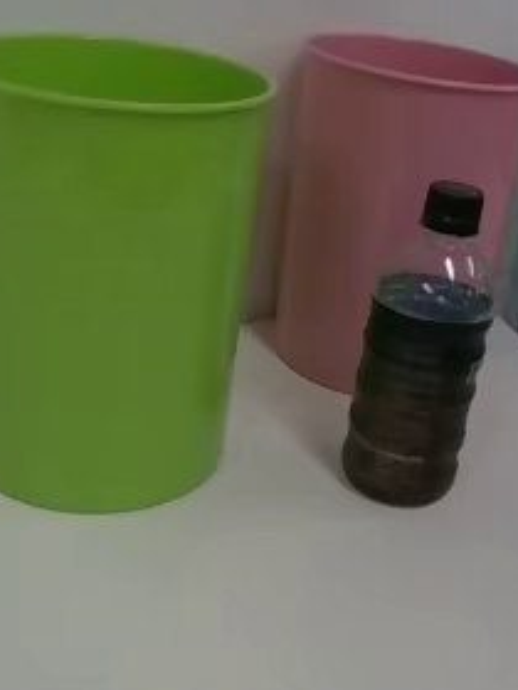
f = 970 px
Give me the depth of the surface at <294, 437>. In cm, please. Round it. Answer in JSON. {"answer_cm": 59}
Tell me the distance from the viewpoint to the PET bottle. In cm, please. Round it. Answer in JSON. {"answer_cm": 48}
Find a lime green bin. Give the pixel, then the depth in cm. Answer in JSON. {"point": [102, 269], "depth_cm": 44}
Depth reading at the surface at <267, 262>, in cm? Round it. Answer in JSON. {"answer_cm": 70}
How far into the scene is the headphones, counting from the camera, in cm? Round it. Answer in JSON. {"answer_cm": null}
